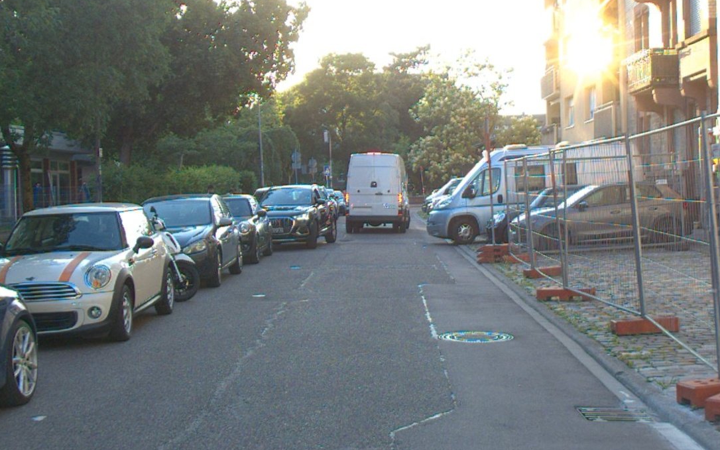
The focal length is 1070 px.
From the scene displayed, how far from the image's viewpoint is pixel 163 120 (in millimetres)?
38183

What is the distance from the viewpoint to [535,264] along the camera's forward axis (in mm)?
18077

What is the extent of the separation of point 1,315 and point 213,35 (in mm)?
31071

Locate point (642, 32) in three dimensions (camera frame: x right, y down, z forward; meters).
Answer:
(9.80, -6.39, 36.56)

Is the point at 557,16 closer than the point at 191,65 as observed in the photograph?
No

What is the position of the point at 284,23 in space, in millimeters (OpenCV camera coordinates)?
(-2715, -6879, 38376)

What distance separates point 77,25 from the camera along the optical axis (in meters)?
23.9

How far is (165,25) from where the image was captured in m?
29.1

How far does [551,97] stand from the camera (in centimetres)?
5358

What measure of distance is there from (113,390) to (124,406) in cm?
77

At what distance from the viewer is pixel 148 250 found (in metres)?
12.5

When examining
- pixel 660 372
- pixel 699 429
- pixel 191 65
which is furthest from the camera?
pixel 191 65

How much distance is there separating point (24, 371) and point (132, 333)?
3.53 meters

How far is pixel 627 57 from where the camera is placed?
126ft

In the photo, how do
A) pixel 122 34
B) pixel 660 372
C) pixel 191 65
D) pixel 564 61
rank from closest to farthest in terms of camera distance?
pixel 660 372
pixel 122 34
pixel 191 65
pixel 564 61

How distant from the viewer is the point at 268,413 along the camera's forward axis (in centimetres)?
762

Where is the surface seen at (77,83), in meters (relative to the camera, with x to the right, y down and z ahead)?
(-6.18, -2.97, 23.74)

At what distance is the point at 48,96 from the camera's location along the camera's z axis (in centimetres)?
2330

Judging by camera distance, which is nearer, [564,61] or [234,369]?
[234,369]

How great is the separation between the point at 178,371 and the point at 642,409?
4041 mm

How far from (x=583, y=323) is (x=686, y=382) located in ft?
12.6

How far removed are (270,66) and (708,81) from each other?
18.1 m

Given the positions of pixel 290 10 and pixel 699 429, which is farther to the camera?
pixel 290 10
